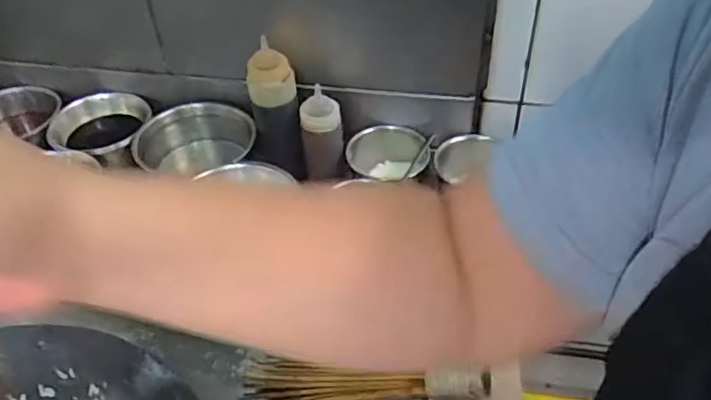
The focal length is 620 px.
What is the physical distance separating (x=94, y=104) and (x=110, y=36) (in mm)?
121

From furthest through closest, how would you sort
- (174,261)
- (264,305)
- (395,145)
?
(395,145) > (264,305) > (174,261)

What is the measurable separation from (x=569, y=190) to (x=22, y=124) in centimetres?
97.3

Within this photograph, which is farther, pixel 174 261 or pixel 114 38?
pixel 114 38

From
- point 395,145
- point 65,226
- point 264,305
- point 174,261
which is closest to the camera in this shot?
point 65,226

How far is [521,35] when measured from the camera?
866mm

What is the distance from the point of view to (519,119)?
92.8cm

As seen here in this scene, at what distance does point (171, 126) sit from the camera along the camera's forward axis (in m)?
0.92

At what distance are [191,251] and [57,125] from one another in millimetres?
790

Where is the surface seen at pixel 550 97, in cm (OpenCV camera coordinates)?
(28.9, -15.2, 91.5)

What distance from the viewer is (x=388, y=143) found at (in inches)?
37.19

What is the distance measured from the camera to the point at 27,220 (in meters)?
0.22

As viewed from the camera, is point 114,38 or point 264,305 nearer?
point 264,305

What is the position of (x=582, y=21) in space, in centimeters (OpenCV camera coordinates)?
(31.7, -25.0, 86.3)

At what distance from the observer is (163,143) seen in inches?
36.16

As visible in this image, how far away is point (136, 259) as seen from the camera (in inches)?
10.05

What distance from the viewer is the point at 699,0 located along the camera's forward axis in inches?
9.61

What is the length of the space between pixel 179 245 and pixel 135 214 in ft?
0.08

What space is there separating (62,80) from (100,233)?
2.870ft

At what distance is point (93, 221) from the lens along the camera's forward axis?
0.789ft

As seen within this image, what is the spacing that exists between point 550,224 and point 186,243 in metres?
0.16

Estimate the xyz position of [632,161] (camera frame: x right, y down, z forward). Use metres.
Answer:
(0.117, -0.016, 0.261)

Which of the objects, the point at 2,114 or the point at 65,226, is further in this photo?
the point at 2,114
